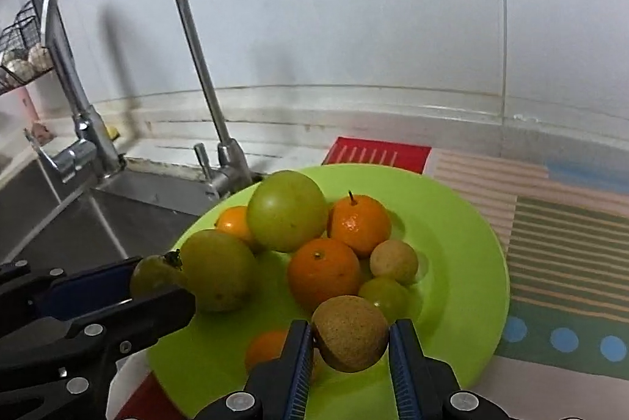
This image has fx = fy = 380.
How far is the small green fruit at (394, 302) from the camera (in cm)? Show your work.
Physical size ≈ 2.7 cm
Edges: (369, 279), (408, 315)
Apparent size = √((408 - 369)² + (315 - 279)²) = 53 px
Distance = focal length · physical size / apparent size = 380 · 2.7 / 53 = 19.4 cm
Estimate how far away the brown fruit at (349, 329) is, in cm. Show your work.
Physical size ≈ 2.5 cm
Edges: (335, 369), (361, 297)
Apparent size = √((361 - 335)² + (369 - 297)²) = 77 px
Distance = focal length · physical size / apparent size = 380 · 2.5 / 77 = 12.3 cm
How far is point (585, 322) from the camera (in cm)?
18.0
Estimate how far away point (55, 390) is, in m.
0.070
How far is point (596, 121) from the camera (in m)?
0.245
